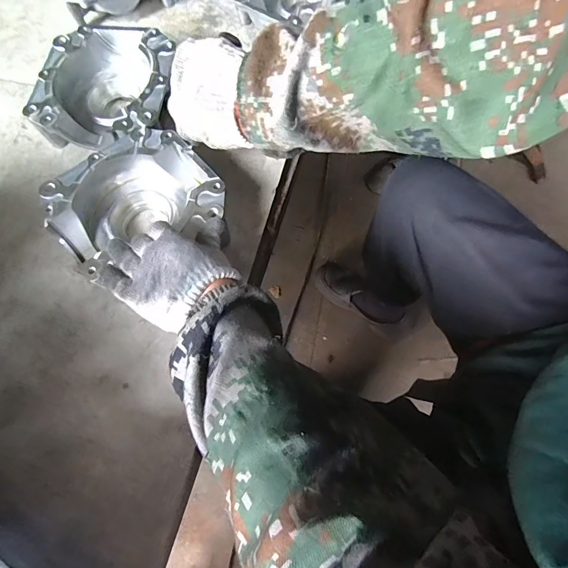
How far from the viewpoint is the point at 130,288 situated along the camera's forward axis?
1.136ft

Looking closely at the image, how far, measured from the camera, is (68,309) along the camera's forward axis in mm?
425

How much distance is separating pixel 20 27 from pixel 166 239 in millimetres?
580

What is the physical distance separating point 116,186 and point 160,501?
1.180 ft

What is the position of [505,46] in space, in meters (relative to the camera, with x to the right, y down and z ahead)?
(0.140, -0.151, 0.233)

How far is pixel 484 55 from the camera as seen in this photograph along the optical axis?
23.9cm

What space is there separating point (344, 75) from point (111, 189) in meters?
0.324

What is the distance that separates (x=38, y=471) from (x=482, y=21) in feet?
1.703

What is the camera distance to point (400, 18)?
239 millimetres

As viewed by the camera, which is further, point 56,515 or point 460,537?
point 56,515

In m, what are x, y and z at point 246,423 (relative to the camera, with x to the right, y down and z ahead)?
(-0.024, 0.089, 0.233)

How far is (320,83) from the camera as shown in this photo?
0.282m

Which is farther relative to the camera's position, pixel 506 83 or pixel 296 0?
pixel 296 0

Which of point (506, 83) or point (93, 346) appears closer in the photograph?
point (506, 83)

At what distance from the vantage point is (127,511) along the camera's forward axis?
1.136 feet

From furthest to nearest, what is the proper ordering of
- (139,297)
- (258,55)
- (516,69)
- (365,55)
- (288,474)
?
(139,297), (258,55), (365,55), (516,69), (288,474)

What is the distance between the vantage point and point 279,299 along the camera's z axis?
0.894 meters

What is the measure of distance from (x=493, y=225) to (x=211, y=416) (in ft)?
1.116

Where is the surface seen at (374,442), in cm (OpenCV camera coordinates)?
(6.3, 11.0, 25.5)

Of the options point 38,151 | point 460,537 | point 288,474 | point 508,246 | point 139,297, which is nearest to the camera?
point 460,537

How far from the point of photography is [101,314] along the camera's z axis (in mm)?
424

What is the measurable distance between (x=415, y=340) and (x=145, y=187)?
65.7cm

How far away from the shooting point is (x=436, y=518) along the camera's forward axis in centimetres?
22.6
